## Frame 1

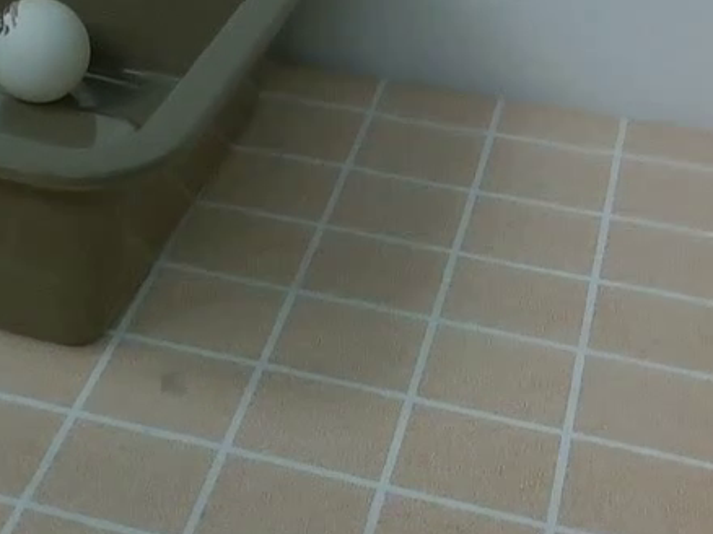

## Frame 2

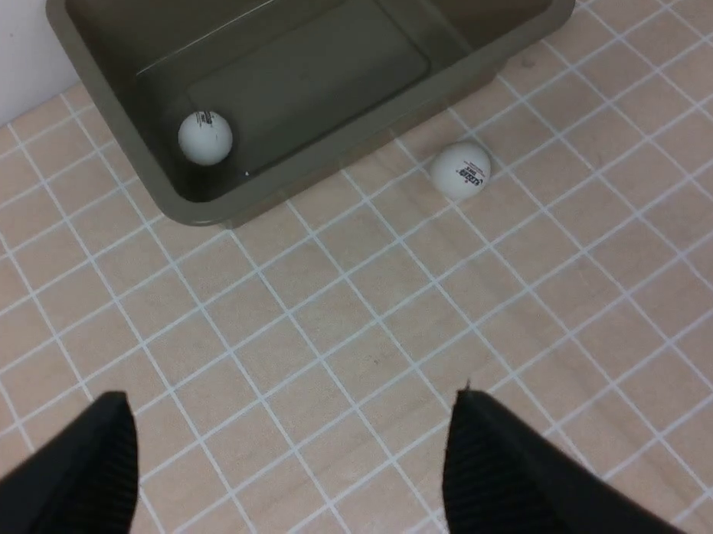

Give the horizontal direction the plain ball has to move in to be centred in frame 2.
right
